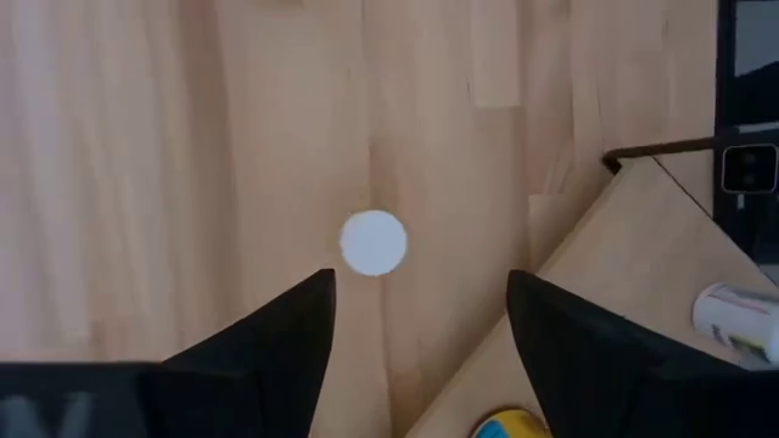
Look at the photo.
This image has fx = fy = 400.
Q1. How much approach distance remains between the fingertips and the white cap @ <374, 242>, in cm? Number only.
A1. 15.0

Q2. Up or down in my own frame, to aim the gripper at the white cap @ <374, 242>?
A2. down

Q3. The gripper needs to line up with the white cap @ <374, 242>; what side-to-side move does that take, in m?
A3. 0.023 to the left

